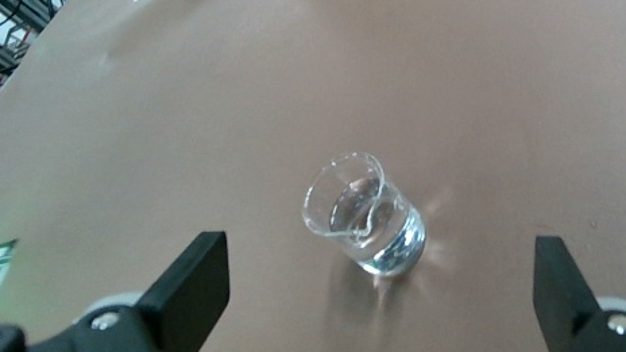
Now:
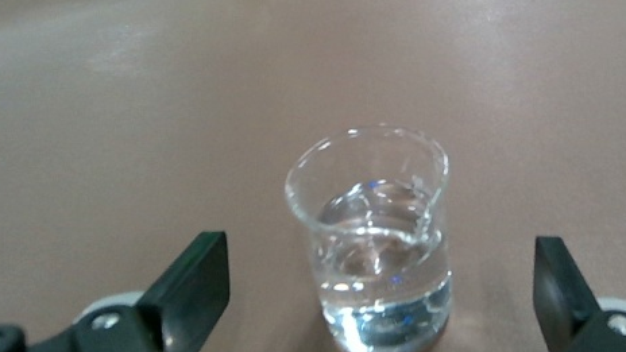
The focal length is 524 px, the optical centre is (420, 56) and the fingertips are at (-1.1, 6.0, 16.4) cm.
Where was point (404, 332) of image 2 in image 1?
[393, 261]
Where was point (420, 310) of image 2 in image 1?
[401, 246]
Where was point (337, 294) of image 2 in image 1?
[354, 248]
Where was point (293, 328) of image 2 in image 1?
[341, 263]
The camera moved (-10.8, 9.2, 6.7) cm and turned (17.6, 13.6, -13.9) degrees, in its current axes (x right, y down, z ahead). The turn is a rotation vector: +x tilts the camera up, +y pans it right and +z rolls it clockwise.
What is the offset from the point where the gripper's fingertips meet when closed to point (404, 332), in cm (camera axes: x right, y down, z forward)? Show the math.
Same point in image 1: (393, 261)
Lens distortion: small
With the camera's turn undone = (393, 261) rotated by (-17.6, -13.6, 13.9) degrees = (160, 465)
Shift in x = 160 - 404 = -244 px
Pixels from centre = 160 - 420 = -260 px
Depth = (focal length * move right - pixels from centre * move ahead) / shift = (524 * (-10.8) - (-260) * 6.7) / (-244) = (-5659.2 - (-1742)) / (-244) = -3917.2 / (-244) = 16.1 cm
Right of the camera = (x - centre x) * depth / focal length = (404 - 420) * 16.1 / 524 = -0.5 cm
Down from the camera = (y - centre y) * depth / focal length = (332 - 56) * 16.1 / 524 = 8.5 cm
Offset = (right, down, depth) - fingertips = (-0.5, 8.5, 16.1) - (-1.1, 6.0, 16.4) = (0.6, 2.5, -0.3) cm
Is that point where the fingertips would close? no
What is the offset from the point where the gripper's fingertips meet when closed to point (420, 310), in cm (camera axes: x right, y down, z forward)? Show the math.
Same point in image 1: (401, 246)
Lens distortion: small
With the camera's turn undone = (401, 246) rotated by (-17.6, -13.6, 13.9) degrees = (177, 444)
Shift in x = 177 - 420 = -243 px
Pixels from centre = 177 - 420 = -243 px
Depth = (focal length * move right - pixels from centre * move ahead) / shift = (524 * (-10.8) - (-243) * 6.7) / (-243) = (-5659.2 - (-1628.1)) / (-243) = -4031.1 / (-243) = 16.6 cm
Right of the camera = (x - centre x) * depth / focal length = (420 - 420) * 16.6 / 524 = 0.0 cm
Down from the camera = (y - centre y) * depth / focal length = (310 - 56) * 16.6 / 524 = 8.0 cm
Offset = (right, down, depth) - fingertips = (0.0, 8.0, 16.6) - (-1.1, 6.0, 16.4) = (1.1, 2.0, 0.2) cm
Is that point where the fingertips would close? no
